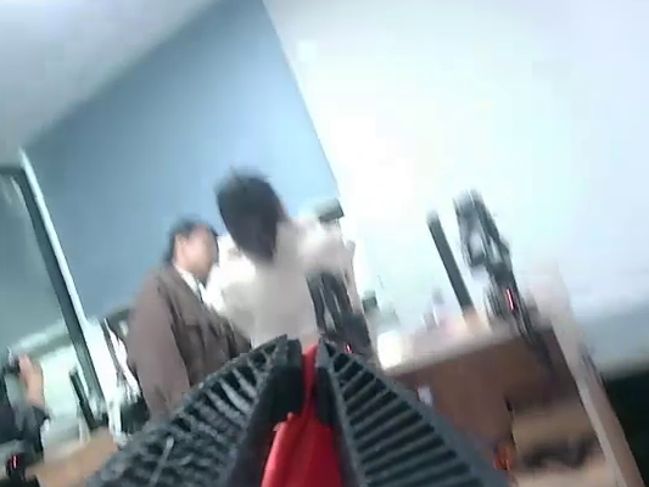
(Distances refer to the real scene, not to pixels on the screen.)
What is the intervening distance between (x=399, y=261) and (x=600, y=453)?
1.104 meters

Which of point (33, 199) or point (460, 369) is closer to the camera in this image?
point (460, 369)

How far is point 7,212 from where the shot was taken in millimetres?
3068

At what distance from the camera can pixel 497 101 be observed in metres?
1.905

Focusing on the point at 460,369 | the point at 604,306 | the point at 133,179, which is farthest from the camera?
the point at 133,179

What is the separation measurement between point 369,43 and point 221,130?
30.56 inches

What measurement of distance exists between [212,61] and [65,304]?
4.910ft

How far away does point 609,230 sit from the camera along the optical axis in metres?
1.750

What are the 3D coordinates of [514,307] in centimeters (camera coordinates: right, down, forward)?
(39.1, 13.2, 113.4)

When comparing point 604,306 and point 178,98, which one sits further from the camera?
point 178,98

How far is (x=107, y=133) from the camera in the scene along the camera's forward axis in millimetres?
2800

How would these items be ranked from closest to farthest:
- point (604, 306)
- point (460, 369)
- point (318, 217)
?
point (460, 369)
point (604, 306)
point (318, 217)

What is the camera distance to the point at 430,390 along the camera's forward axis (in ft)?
4.325

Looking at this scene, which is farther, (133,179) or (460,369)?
(133,179)

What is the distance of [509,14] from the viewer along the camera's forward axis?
187.7 cm

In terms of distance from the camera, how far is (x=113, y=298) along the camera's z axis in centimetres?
280.5

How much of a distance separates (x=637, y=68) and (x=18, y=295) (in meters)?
3.044

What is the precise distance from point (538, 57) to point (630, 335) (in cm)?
95.1

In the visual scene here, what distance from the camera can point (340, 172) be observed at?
7.206 feet

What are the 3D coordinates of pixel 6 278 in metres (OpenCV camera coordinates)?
(-1.738, 0.190, 3.061)

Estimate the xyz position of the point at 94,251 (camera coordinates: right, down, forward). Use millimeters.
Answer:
(-1187, 41, 2879)

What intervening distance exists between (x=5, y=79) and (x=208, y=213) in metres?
1.110

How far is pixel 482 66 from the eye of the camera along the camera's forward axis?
6.317 ft
